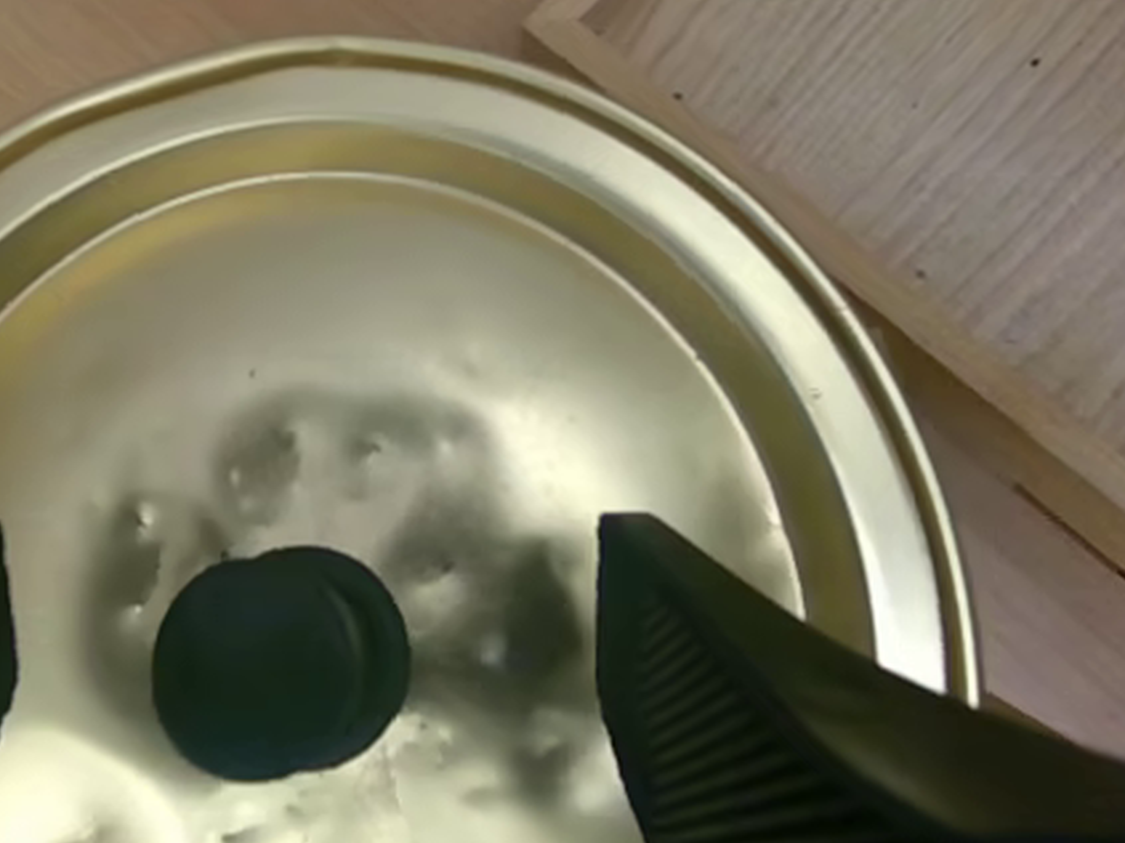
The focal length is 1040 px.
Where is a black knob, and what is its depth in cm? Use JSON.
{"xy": [280, 663], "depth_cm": 11.0}
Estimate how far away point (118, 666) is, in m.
0.136
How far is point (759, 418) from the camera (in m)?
0.140
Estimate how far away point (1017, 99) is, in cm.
20.7
